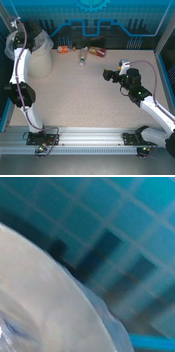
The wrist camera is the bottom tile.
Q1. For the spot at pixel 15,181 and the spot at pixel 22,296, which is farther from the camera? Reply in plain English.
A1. Of the pair the spot at pixel 15,181 and the spot at pixel 22,296, the one farther out is the spot at pixel 15,181.

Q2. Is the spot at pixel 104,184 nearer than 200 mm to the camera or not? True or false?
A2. False.

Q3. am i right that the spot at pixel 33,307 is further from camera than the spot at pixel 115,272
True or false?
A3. False.

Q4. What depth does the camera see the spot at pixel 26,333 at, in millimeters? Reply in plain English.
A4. The spot at pixel 26,333 has a depth from the camera of 248 mm.

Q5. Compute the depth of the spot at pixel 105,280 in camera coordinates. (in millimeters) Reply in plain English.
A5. The depth of the spot at pixel 105,280 is 330 mm.

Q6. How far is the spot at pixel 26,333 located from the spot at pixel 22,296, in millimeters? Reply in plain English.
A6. From the spot at pixel 26,333 to the spot at pixel 22,296 it is 33 mm.

